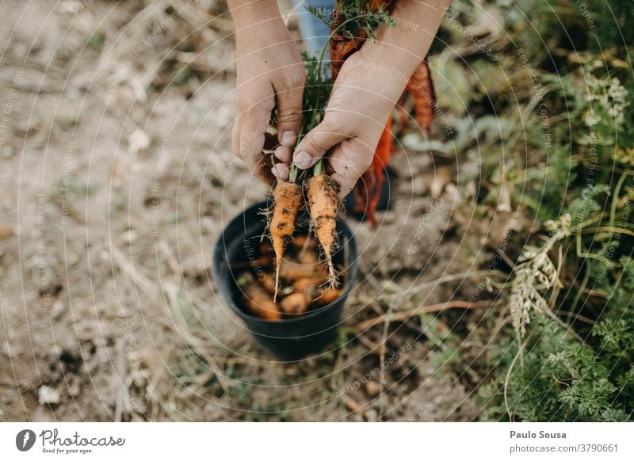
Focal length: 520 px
### What's the depth to the surface at [204, 302]?
957 mm

### What's the depth to the black plastic pot?
753 mm

### What's the depth to the surface at [1, 66]?
1067 mm

### What's the depth to the surface at [139, 185]?
1042 mm

### What's the depth to the surface at [601, 250]?
852 mm

### How far would I have to move to get from the surface at [204, 302] to the black plastic pot at [278, 330] in a straight line?
253 mm

### Straight-line distance, the surface at [601, 250] to the surface at [1, 66]?
1186 mm

